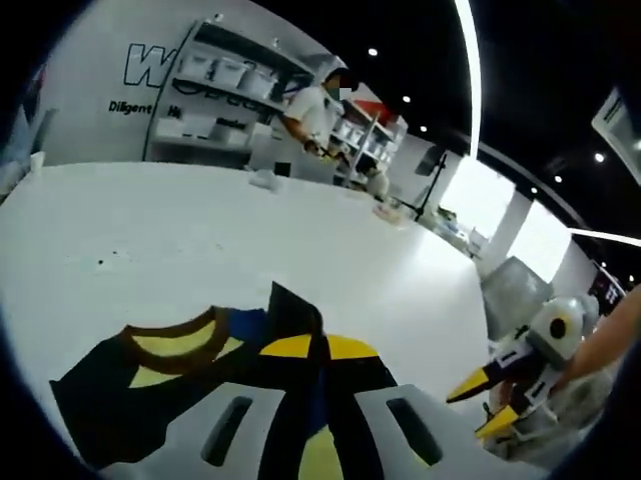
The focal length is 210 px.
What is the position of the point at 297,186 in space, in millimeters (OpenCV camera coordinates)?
(-136, -271, 1058)

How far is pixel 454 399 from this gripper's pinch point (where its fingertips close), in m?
0.158

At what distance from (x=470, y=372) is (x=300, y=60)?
339.0 centimetres

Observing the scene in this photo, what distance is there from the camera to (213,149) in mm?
2060

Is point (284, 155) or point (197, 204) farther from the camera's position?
point (284, 155)

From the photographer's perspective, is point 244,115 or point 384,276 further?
point 244,115

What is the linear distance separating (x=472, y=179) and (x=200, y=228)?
231.60 inches

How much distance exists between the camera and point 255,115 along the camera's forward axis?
232.0 centimetres

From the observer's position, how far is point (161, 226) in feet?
1.078

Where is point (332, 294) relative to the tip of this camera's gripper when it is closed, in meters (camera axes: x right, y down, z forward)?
(0.016, 0.051, 0.261)

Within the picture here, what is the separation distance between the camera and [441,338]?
1.239ft

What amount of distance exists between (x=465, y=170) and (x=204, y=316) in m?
6.019

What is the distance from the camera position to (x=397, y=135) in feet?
13.826

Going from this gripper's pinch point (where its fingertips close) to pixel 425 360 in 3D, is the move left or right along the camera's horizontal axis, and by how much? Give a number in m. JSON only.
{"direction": "right", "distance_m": 0.181}

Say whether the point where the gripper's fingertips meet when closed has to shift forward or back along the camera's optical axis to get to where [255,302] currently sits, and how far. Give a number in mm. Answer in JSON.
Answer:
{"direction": "forward", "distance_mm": 166}

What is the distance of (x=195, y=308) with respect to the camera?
0.752 ft

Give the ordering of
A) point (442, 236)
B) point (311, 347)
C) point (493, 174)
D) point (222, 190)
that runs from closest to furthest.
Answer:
point (311, 347) < point (222, 190) < point (442, 236) < point (493, 174)

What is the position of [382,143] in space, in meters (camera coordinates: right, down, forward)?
(1.304, -2.181, 4.357)

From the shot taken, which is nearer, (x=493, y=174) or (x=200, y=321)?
(x=200, y=321)

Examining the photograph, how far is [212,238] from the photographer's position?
379 millimetres

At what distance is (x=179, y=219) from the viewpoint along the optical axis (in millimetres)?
377

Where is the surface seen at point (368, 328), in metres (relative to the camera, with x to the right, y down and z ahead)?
(0.074, 0.152, 0.336)

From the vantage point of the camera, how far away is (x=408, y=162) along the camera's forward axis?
5051 millimetres

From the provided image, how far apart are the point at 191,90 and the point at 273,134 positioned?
113.6cm

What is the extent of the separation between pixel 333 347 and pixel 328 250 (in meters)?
0.451

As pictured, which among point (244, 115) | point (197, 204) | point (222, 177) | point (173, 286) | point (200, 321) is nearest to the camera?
point (200, 321)

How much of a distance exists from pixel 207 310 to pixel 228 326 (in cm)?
3.6
